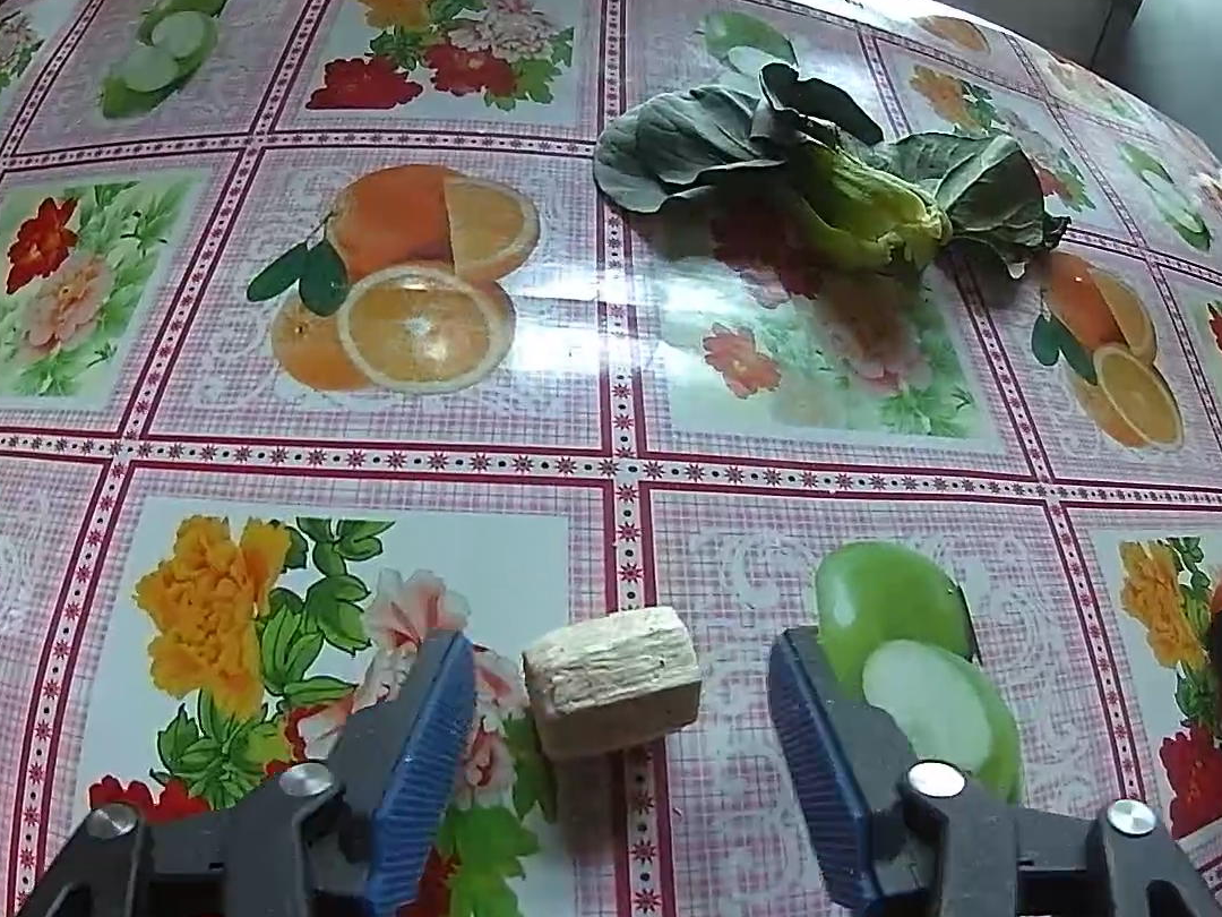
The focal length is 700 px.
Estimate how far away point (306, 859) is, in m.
0.061
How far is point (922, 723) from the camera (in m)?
0.132
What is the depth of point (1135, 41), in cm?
103.5
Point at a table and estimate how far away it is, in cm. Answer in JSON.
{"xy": [542, 425], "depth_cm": 16.1}
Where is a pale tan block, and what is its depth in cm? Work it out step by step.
Pixel: (616, 685)
Opposite edges: (530, 704), (698, 662)
Apparent size = sqrt((698 - 530)^2 + (704 - 662)^2) = 173 px
Actual size: about 2.8 cm
Depth = focal length * actual size / apparent size = 700 * 2.8 / 173 = 11.3 cm
